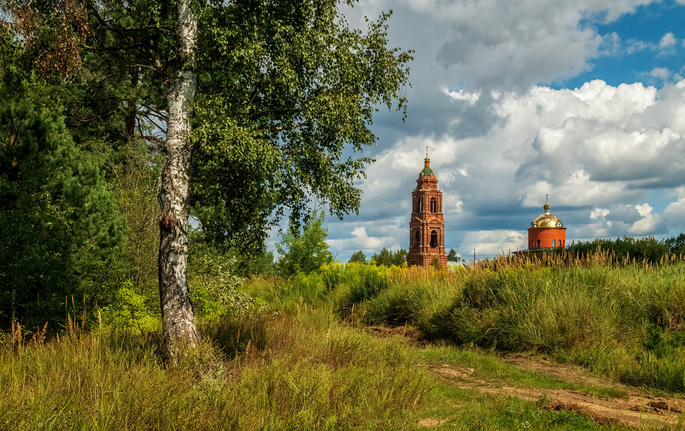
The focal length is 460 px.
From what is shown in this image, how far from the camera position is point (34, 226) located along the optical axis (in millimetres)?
9789

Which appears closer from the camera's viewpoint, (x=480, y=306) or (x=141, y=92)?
(x=480, y=306)

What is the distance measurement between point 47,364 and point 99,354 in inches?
24.4

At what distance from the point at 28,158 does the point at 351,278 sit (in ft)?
37.9

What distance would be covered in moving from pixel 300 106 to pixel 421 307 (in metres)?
7.49

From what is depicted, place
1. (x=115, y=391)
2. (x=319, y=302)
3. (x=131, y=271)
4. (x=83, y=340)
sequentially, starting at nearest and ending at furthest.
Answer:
(x=115, y=391), (x=83, y=340), (x=131, y=271), (x=319, y=302)

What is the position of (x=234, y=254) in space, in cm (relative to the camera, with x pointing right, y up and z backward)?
(-439, -158, -1884)

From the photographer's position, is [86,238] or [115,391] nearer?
[115,391]

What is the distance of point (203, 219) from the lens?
17094mm

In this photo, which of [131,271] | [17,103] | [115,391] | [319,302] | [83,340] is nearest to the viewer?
[115,391]

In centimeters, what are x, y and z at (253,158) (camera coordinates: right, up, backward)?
(-141, 90, -732)

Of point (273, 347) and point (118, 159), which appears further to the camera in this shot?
point (118, 159)

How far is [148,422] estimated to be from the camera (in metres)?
4.27

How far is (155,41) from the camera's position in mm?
9305

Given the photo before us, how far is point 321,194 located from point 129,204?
827 centimetres

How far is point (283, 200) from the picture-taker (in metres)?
8.65

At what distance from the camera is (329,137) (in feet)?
28.5

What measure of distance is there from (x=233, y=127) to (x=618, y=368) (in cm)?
799

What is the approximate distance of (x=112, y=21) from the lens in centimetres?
945

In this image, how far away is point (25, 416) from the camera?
3.90m

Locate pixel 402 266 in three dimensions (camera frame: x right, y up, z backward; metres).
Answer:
(3.14, -2.65, -24.22)

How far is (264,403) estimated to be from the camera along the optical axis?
533cm

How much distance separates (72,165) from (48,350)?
291 inches
